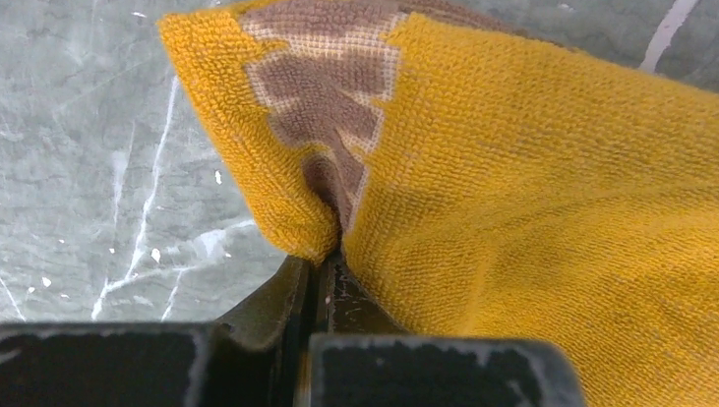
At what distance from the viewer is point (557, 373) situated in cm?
3.3

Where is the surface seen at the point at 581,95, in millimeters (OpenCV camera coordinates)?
(47, -23, 92)

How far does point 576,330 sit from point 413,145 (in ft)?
0.255

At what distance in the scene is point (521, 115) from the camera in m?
0.093

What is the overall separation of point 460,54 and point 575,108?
0.090ft

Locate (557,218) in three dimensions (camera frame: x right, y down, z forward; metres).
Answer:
(0.052, 0.004, 0.115)

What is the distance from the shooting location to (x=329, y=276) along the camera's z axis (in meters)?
0.107

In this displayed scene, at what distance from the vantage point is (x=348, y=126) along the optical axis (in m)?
0.105

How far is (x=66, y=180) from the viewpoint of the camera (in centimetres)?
15.4

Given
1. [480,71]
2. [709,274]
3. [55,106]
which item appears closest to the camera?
[480,71]

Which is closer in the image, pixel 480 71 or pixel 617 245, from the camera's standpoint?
pixel 480 71

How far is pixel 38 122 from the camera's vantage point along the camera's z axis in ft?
0.461

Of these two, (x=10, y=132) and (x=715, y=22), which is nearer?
(x=715, y=22)

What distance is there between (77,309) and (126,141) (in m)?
0.109

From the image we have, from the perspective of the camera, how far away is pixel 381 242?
0.117 metres

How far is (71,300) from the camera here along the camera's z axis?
0.195 meters

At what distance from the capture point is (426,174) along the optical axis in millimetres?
103

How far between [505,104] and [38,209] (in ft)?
0.584

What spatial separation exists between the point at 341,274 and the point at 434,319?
0.036 metres

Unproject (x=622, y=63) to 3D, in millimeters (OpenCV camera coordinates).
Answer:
(66, -35, 109)

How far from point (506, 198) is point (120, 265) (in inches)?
6.19

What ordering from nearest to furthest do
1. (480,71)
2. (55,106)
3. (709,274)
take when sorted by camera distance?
(480,71) → (709,274) → (55,106)
